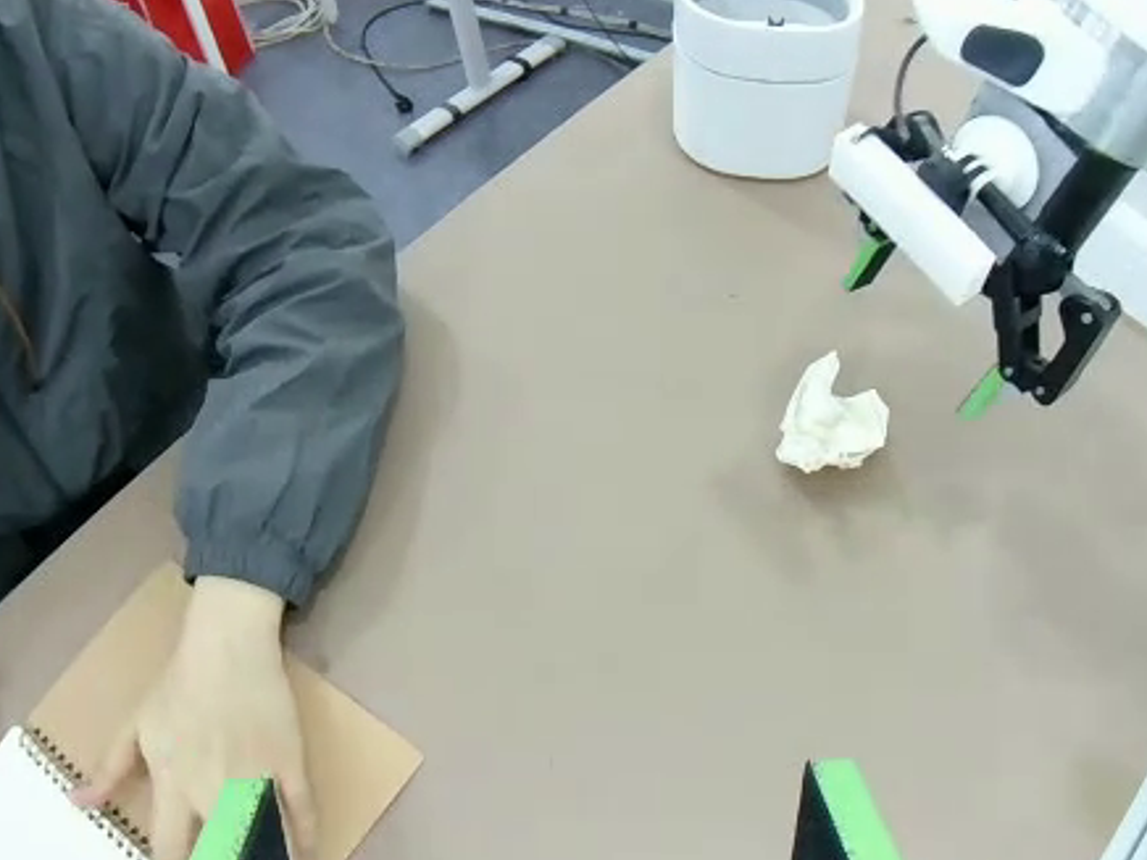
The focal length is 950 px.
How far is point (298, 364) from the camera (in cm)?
52.4
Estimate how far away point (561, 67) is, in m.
2.16
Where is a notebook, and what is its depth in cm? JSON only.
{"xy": [335, 777], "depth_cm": 49.2}
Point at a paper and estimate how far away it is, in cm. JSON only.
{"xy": [832, 416], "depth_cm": 53.8}
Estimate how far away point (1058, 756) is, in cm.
44.5
